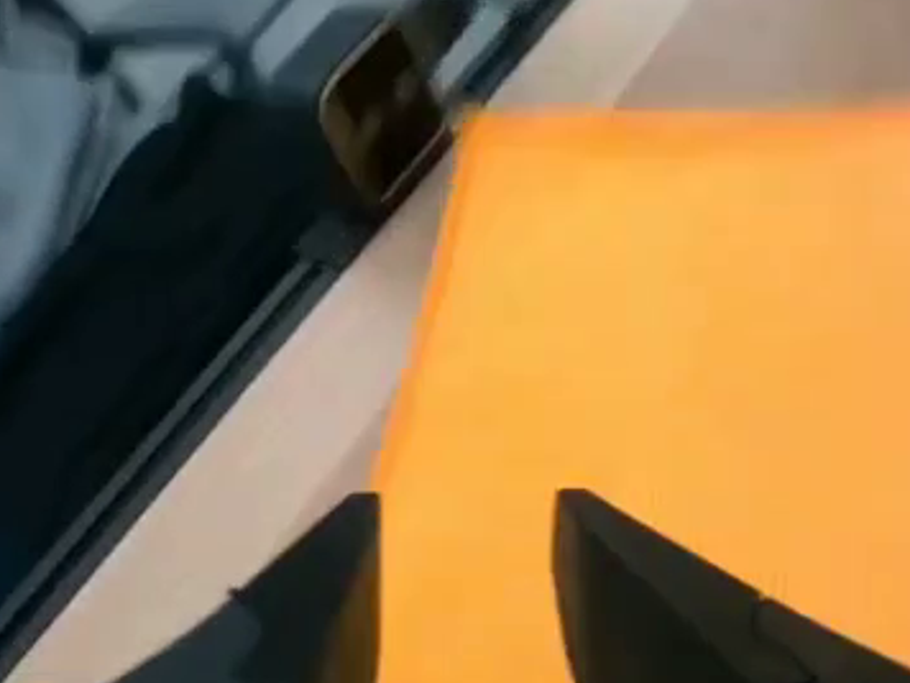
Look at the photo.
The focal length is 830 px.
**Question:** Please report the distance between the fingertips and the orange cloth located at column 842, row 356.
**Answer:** 4.9 in.

